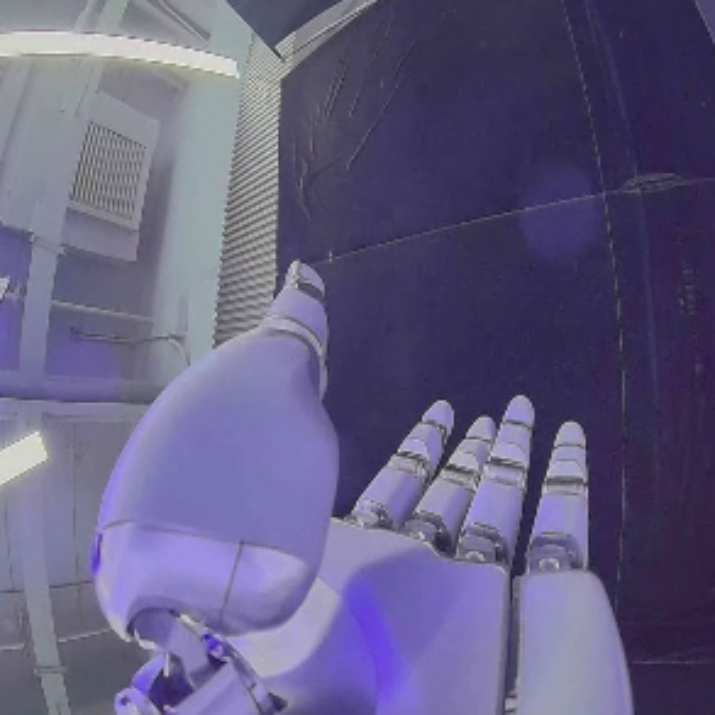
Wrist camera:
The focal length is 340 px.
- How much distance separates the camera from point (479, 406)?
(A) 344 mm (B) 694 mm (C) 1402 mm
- B
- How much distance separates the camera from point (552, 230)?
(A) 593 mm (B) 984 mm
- A
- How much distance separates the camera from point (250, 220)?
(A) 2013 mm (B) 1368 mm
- B
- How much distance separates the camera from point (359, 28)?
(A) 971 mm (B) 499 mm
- A
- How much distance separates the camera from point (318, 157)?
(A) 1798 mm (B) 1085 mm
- B
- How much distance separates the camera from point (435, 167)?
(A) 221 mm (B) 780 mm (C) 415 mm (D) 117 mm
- B
